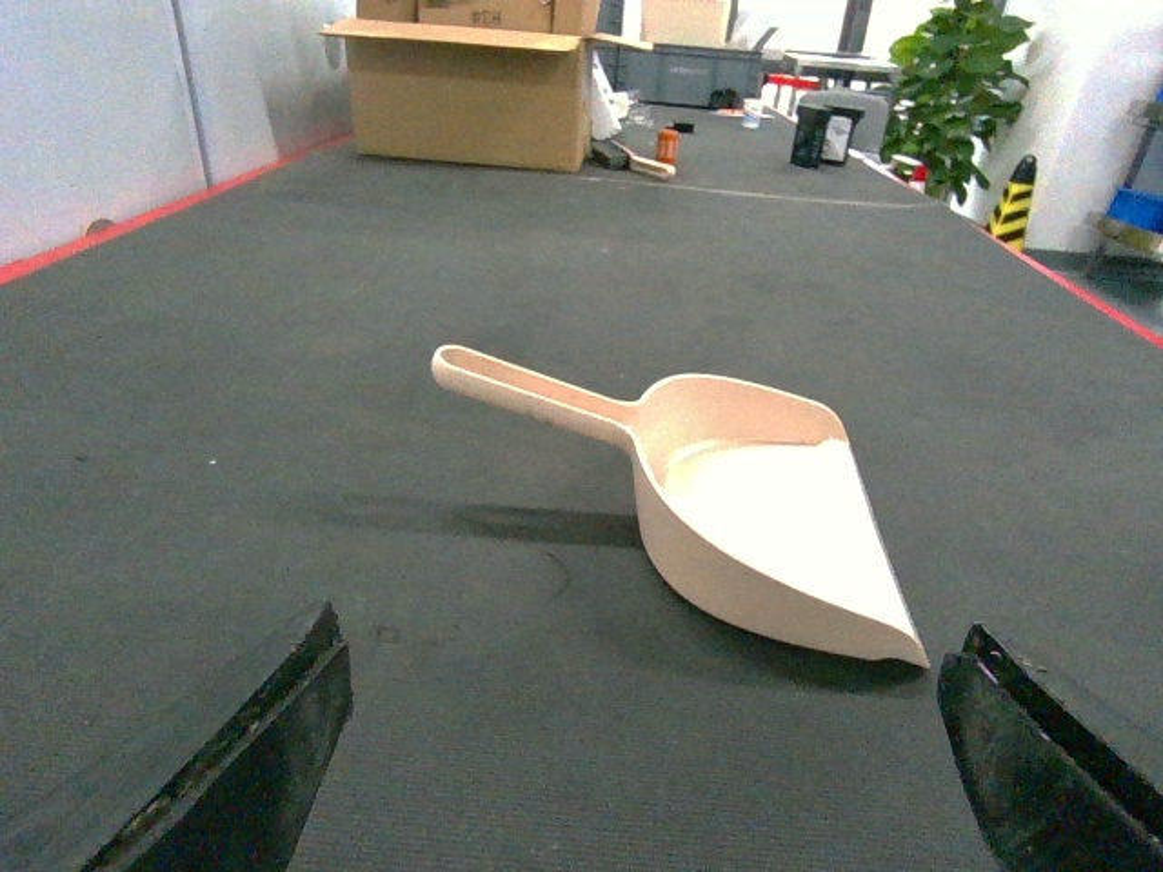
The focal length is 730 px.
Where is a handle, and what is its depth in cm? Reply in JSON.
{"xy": [462, 371], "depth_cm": 42.1}
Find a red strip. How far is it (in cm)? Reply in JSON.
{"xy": [13, 271], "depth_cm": 77.3}
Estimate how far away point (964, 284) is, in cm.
94.4
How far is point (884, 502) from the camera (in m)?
0.49
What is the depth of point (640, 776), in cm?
30.7
